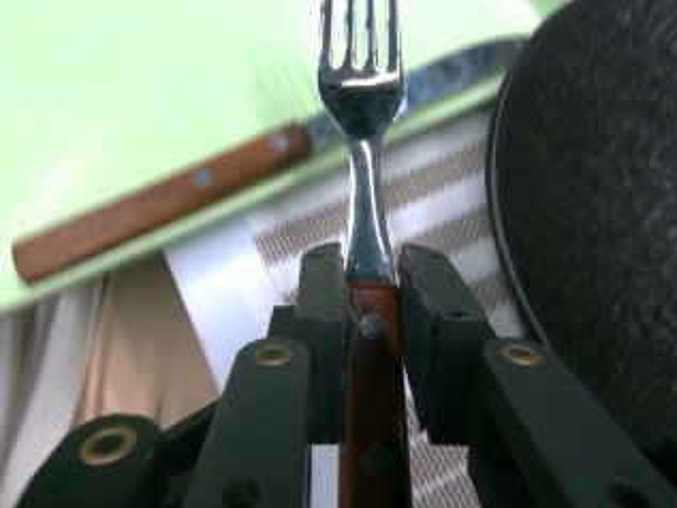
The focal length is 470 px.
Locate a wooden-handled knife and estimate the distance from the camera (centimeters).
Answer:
(163, 199), 14.4 centimeters

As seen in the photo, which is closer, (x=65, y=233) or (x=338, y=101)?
(x=338, y=101)

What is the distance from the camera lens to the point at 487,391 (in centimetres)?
6.8

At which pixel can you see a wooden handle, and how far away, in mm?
(372, 387), 85 mm

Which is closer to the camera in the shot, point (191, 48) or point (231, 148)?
point (231, 148)

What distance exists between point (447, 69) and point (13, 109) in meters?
0.160

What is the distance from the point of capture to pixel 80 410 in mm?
217

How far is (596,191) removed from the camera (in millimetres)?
154

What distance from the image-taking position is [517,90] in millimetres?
152

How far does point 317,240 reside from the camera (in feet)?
0.515

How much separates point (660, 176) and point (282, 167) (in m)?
0.130

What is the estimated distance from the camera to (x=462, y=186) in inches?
6.52

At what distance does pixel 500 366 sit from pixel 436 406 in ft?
0.045

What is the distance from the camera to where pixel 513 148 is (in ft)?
0.479

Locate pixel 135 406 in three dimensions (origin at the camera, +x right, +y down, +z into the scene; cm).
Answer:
(-9.9, 7.5, 22.4)

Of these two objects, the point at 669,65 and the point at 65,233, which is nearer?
the point at 65,233

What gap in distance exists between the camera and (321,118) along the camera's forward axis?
0.530 ft

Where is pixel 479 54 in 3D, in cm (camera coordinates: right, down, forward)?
(5.3, -7.6, 17.5)

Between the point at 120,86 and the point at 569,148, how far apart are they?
0.162 m
